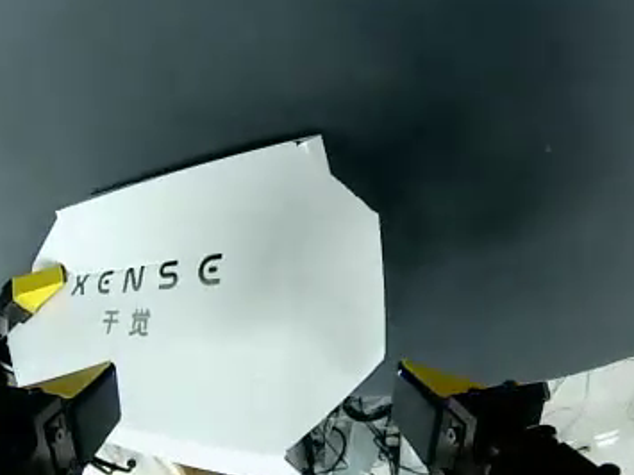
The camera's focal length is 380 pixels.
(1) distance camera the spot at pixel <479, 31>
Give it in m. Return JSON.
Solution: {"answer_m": 0.168}
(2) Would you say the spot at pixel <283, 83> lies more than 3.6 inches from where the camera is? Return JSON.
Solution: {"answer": true}
